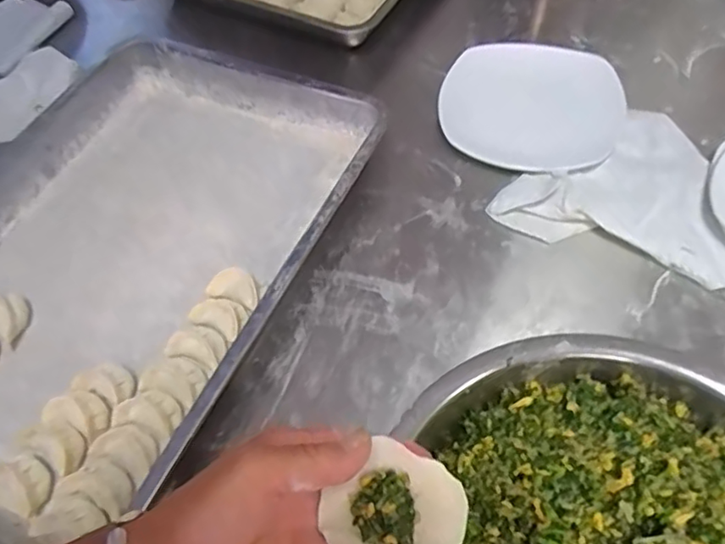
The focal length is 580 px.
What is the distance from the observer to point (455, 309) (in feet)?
1.67

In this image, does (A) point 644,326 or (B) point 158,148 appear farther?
(B) point 158,148

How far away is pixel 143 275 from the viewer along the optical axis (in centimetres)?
54.7

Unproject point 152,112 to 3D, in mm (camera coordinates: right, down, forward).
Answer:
(-249, -188, 675)

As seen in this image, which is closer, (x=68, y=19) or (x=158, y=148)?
(x=158, y=148)

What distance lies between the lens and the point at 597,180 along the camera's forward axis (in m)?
0.56

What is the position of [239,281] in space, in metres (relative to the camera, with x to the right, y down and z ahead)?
(-0.110, 0.009, 0.507)

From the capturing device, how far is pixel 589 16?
76.5 cm

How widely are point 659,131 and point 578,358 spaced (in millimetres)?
315

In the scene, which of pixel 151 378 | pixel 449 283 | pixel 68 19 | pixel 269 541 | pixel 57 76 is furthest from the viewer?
pixel 68 19

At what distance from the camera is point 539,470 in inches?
13.79

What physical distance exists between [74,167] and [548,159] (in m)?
0.50

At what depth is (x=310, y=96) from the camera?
623 millimetres

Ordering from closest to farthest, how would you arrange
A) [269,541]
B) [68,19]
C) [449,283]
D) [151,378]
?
[269,541]
[151,378]
[449,283]
[68,19]

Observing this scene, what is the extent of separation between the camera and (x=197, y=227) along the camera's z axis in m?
0.58

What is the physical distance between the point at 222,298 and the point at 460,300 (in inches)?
8.22

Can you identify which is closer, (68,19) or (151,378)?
(151,378)

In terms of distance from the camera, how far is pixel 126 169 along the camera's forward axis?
0.63 meters

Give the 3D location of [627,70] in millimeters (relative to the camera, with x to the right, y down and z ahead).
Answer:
(288, -220, 657)

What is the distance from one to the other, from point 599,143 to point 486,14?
0.25 meters

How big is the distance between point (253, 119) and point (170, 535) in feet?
1.63

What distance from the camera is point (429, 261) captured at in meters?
0.54

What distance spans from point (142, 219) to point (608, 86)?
50.1cm
